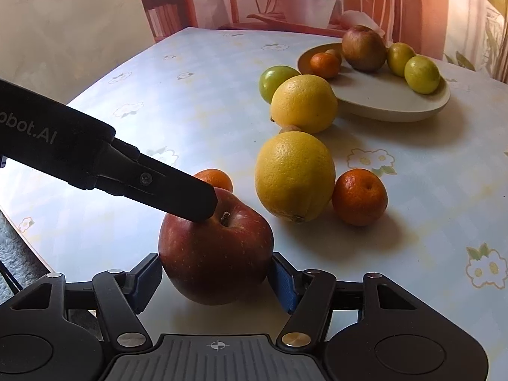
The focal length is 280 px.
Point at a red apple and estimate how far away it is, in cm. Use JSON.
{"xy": [213, 260], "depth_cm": 11.6}
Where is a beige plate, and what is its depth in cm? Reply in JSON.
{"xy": [380, 95], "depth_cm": 26.9}
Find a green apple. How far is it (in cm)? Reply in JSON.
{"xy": [276, 74], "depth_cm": 26.3}
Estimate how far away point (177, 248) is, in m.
0.12
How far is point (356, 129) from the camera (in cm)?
24.6
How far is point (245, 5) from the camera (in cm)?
59.1
